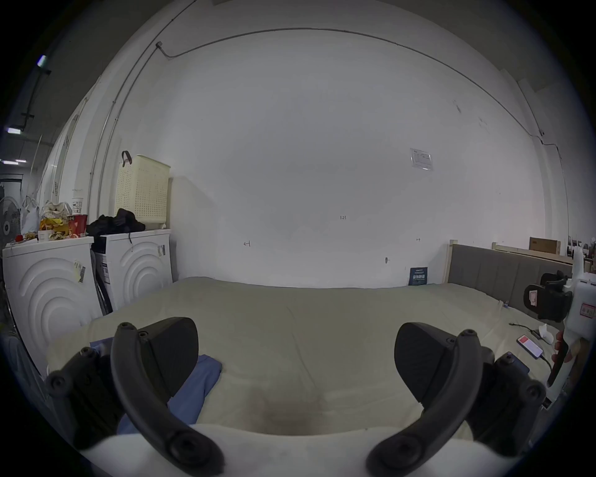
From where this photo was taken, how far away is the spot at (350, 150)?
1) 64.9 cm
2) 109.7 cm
2
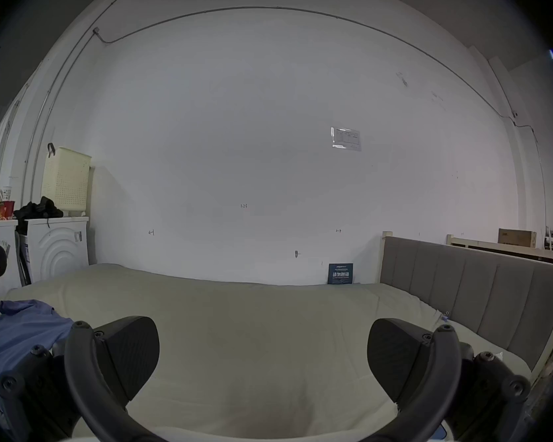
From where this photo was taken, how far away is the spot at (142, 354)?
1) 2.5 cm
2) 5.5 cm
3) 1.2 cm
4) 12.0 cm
2
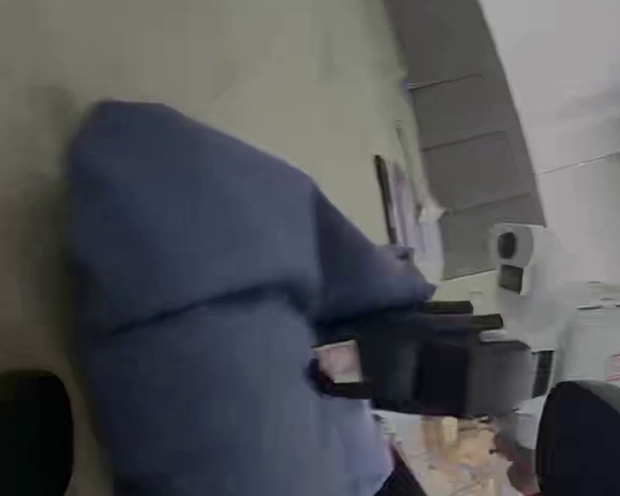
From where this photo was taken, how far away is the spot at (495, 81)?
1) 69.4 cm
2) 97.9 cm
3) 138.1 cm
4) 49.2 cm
2
